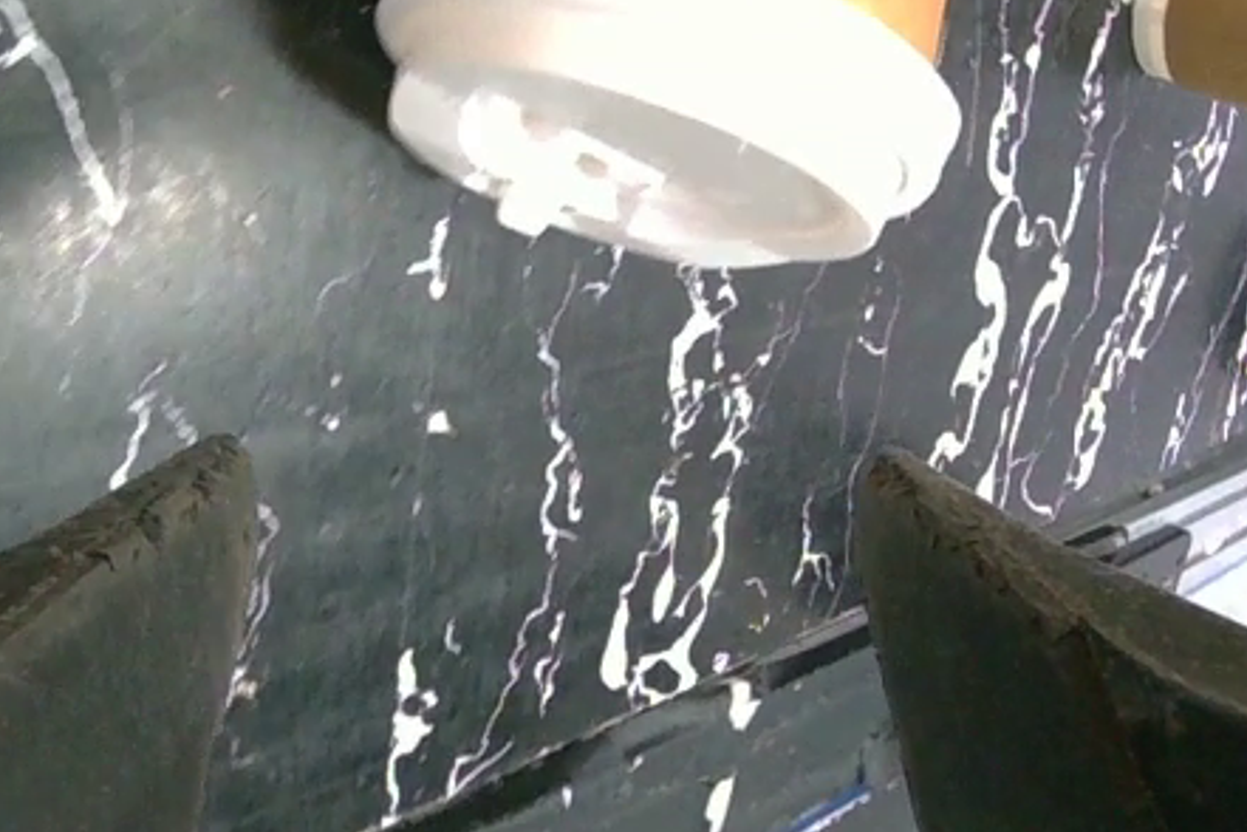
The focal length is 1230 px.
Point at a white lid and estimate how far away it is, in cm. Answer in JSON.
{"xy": [680, 106], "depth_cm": 15.4}
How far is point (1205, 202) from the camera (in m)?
0.483
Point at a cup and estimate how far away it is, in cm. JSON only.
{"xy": [665, 1], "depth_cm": 15.1}
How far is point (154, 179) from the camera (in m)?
0.190
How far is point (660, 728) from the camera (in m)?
0.342
